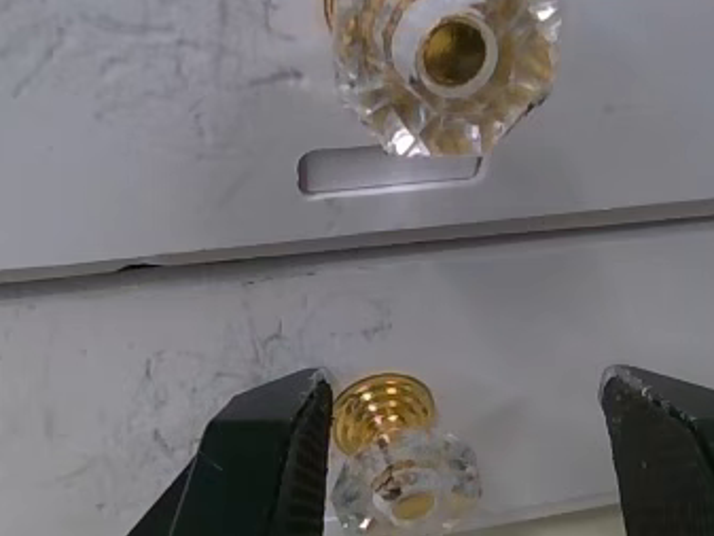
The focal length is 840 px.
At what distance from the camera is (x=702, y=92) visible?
8.7 cm

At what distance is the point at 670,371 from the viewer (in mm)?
111

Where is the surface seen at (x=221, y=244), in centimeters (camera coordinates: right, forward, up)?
(-1.4, 8.5, 0.2)

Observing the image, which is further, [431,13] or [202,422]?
[202,422]

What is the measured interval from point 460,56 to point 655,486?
1.74 inches

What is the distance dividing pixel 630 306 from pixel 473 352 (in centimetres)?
2.0

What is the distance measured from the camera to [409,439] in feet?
0.322

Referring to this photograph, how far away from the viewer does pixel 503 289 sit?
9.8 centimetres

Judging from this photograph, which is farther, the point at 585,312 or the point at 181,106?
the point at 585,312

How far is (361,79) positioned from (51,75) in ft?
0.087

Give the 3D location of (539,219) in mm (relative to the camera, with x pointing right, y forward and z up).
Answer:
(21, 96, 6)

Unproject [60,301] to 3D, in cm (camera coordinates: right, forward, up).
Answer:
(-3.1, 8.8, -0.4)

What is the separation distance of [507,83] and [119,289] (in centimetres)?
4.5

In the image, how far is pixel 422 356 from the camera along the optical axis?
102 mm

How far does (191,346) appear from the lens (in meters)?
0.095

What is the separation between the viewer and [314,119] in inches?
3.11

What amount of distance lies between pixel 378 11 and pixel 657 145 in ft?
0.121

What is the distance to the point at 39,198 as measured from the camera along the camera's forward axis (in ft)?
0.258

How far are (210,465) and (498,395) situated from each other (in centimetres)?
4.8

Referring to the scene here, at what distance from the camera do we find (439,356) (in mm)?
102

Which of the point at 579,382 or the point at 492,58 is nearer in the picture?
the point at 492,58
